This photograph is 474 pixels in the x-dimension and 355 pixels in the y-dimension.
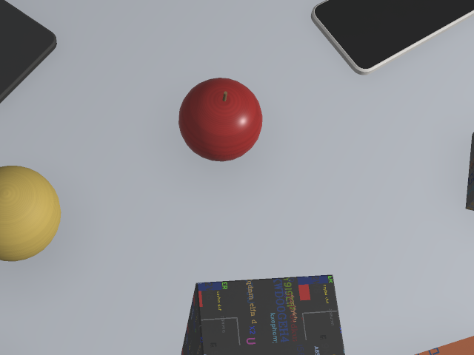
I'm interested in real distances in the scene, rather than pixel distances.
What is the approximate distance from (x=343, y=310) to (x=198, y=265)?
0.111 metres

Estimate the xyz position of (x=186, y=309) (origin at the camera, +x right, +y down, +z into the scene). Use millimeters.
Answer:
(-36, 95, 628)

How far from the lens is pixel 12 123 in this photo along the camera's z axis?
67.7cm

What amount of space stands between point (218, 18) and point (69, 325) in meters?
0.288

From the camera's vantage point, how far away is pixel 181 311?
0.627 meters

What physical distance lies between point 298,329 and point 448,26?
0.420m

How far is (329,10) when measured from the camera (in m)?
0.747

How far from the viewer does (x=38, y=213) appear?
586 mm

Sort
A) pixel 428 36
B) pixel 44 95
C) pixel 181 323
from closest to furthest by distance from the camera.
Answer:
pixel 181 323, pixel 44 95, pixel 428 36

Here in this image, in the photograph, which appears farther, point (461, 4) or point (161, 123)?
point (461, 4)

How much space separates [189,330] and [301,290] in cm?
8.1

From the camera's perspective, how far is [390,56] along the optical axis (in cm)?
73.4

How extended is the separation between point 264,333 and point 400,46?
1.283 feet

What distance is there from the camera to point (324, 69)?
731 mm

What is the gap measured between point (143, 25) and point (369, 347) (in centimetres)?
32.0

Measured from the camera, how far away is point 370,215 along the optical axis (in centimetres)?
67.7

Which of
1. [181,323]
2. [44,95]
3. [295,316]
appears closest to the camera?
[295,316]

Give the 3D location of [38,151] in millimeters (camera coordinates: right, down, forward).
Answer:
(-152, -20, 669)

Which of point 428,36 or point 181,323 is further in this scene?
point 428,36

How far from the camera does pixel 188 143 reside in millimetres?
655

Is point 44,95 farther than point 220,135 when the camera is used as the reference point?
Yes

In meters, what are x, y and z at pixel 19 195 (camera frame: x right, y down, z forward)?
(-0.144, 0.012, 0.582)

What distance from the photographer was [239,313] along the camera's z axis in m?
0.422
